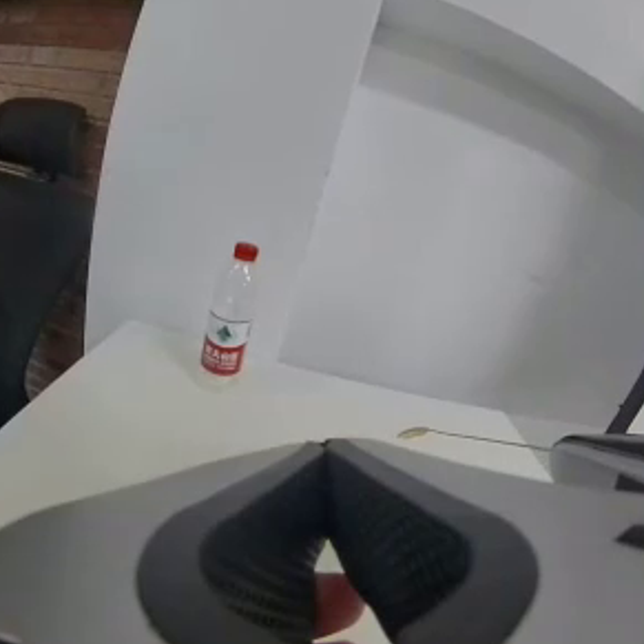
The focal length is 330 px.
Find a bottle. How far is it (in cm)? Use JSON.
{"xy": [231, 313], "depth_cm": 43.8}
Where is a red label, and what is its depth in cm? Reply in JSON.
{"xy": [222, 359], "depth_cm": 45.0}
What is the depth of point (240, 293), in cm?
44.0
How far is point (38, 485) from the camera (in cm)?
24.3
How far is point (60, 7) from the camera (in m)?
0.602
